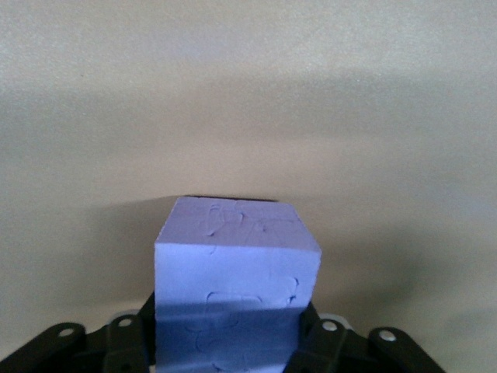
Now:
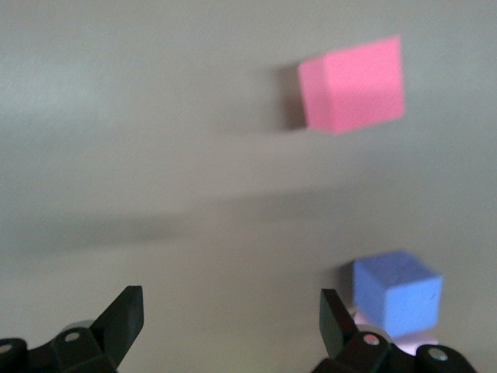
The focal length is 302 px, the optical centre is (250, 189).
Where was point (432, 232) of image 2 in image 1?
[324, 152]
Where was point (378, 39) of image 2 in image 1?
out of view
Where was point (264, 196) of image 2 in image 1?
out of view
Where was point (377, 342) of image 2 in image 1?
on the gripper
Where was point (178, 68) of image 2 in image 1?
out of view
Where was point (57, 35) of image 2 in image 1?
out of view
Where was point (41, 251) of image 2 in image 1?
out of view
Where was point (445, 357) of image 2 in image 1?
on the gripper
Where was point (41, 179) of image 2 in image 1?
out of view
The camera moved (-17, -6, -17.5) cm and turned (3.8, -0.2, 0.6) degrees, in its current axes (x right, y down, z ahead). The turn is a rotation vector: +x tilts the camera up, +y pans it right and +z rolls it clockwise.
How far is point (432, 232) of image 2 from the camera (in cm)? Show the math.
Same point in image 1: (324, 152)
Lens distortion: small
Corrected for the turn = (324, 152) rotated by (-3.8, 0.2, -0.6) degrees = (324, 171)
Parallax in x = 324 − 432 = -108 px
Pixels from centre = 324 − 250 = 74 px
Depth = (focal length × move right − pixels from centre × move ahead) ÷ parallax = (302 × (-17) − 74 × (-17.5)) ÷ (-108) = (-5134 − (-1295)) ÷ (-108) = -3839 ÷ (-108) = 35.5 cm
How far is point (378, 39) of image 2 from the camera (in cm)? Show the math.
Same point in image 1: out of view, so can't triangulate
Depth ≈ 27.9 cm
